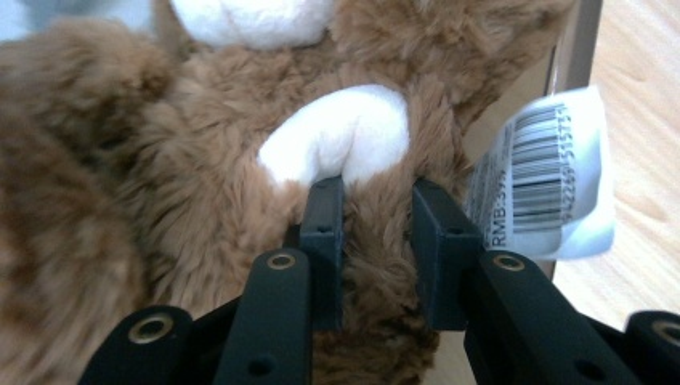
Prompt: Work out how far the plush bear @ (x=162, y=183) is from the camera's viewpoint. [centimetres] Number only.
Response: 10.3

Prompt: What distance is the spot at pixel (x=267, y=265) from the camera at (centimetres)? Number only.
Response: 6.9

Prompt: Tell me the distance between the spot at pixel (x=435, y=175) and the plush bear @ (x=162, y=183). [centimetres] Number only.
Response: 8.3

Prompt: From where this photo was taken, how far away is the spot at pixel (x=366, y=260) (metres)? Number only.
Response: 0.098

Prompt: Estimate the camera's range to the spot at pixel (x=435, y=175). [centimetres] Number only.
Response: 11.1

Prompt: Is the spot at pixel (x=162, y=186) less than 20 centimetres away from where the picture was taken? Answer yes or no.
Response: yes

